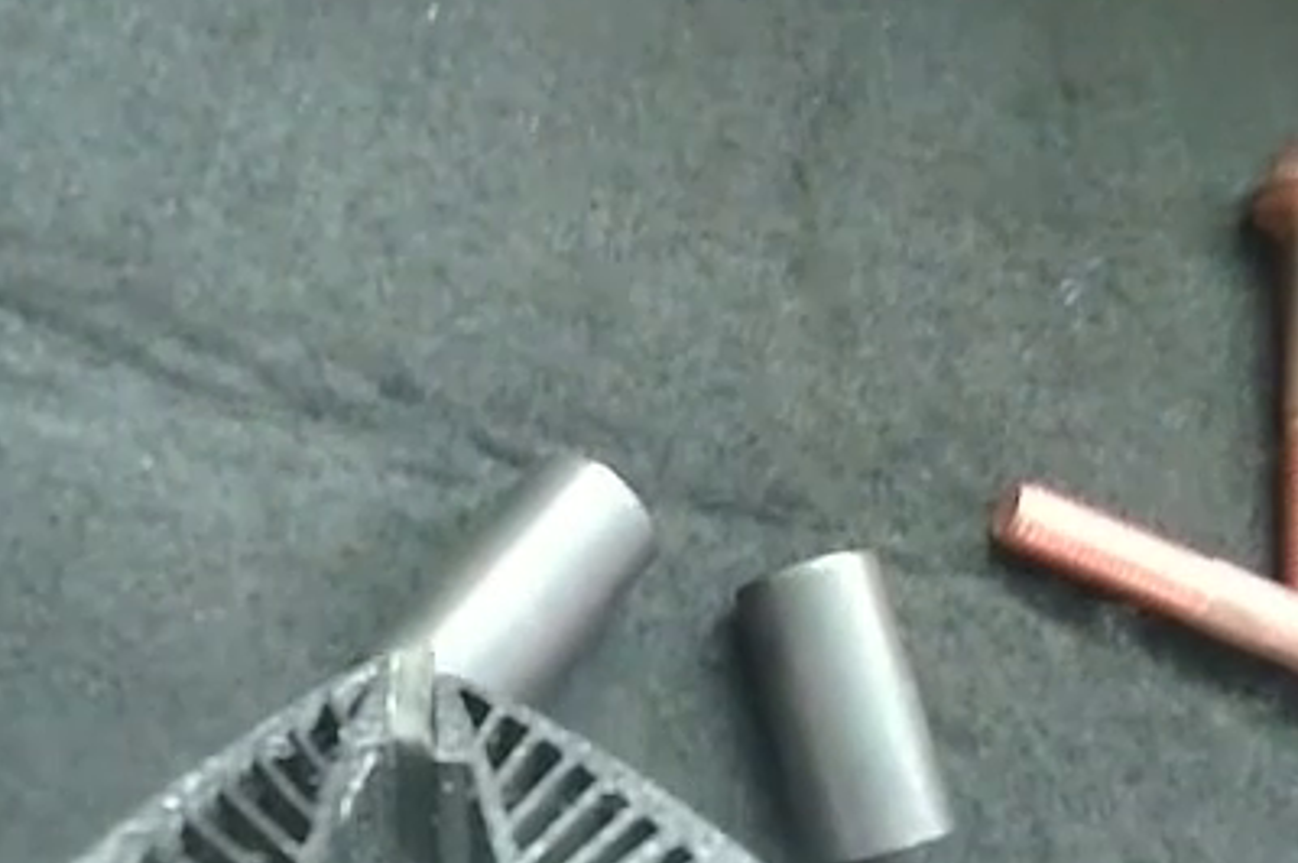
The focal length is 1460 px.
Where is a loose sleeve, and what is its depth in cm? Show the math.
Position in the image: (537, 575)
Edge pixels: (481, 539), (592, 634)
Size in pixels = sqrt((592 - 481)^2 + (634 - 539)^2) = 146 px
True size ≈ 1.6 cm
Distance from the camera = focal length * true size / size in pixels = 1460 * 1.6 / 146 = 16.0 cm
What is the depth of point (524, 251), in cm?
18.4
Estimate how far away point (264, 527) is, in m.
0.162
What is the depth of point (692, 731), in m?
0.166
